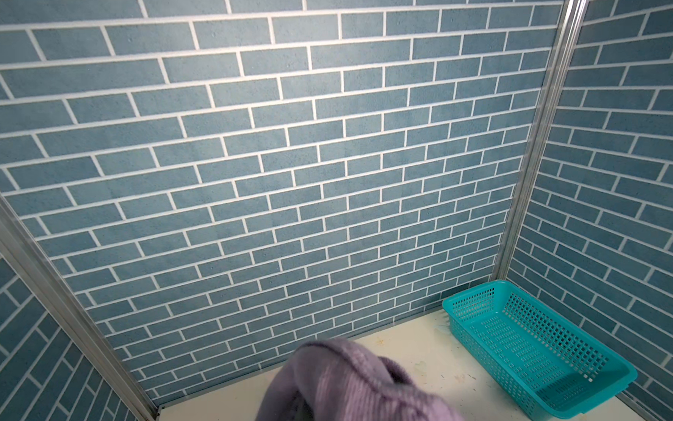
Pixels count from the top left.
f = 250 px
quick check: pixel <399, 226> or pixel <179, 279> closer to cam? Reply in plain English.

The nearer one is pixel <179, 279>.

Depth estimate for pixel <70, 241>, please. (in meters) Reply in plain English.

It's about 0.468 m away.

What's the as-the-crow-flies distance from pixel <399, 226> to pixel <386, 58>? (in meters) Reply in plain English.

roughly 0.385 m

